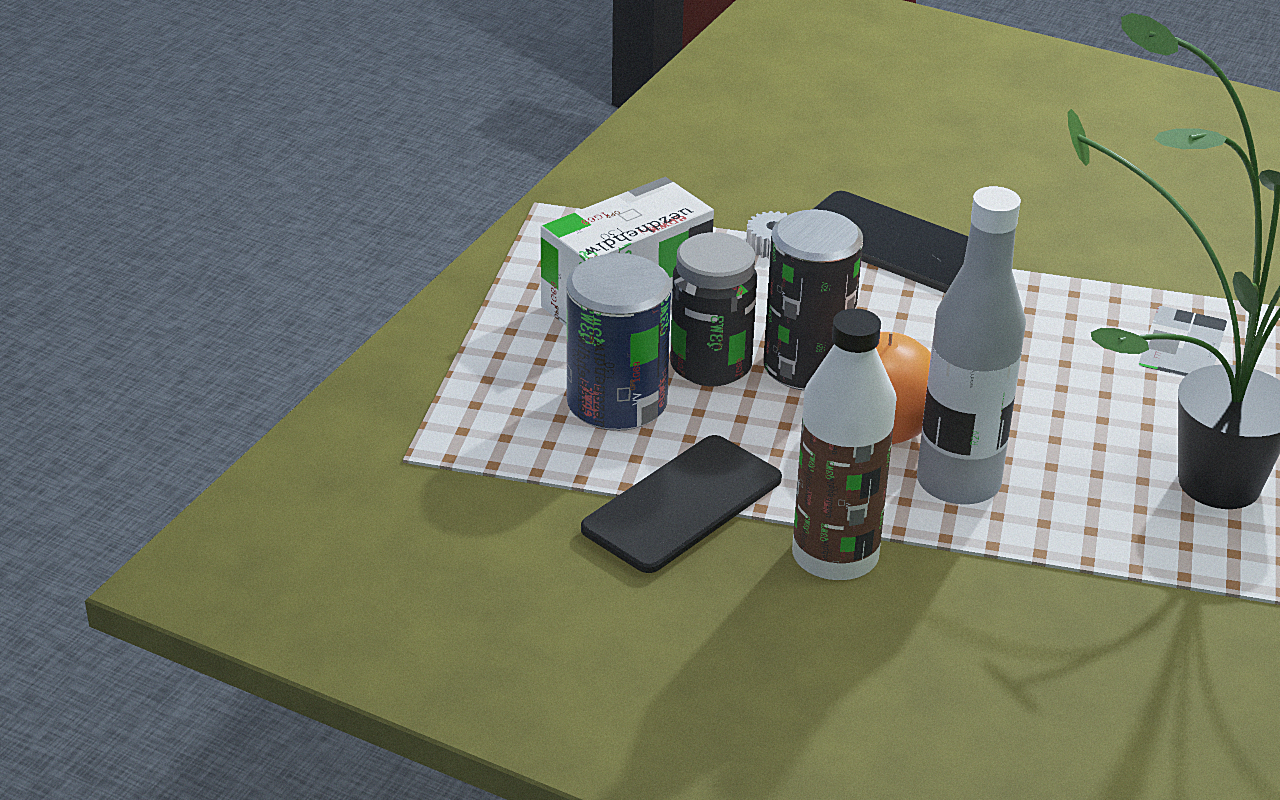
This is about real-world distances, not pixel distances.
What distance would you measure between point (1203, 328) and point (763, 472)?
401mm

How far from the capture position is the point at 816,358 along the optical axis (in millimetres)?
1608

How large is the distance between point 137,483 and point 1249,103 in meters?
1.432

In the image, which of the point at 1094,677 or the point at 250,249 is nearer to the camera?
the point at 1094,677

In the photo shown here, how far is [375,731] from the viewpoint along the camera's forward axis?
1.367 meters

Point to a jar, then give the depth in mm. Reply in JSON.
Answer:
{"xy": [713, 309], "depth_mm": 1584}

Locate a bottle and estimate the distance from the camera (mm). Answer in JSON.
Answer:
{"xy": [844, 453], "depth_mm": 1399}

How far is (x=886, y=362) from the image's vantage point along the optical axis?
1.537 metres

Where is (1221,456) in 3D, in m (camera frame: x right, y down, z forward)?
(0.396, 0.038, 1.495)

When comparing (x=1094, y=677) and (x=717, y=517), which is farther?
(x=717, y=517)

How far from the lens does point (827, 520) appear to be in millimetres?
1435

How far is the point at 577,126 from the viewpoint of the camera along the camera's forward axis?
3.439m

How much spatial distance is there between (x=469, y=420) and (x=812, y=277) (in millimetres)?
269

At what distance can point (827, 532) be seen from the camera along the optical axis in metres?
1.441

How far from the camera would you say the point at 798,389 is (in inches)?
64.18

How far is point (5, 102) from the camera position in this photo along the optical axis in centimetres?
346.7

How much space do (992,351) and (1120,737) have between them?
26.6 cm

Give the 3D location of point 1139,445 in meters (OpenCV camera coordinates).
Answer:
(0.361, 0.033, 1.586)

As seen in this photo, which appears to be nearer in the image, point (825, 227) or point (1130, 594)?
point (1130, 594)
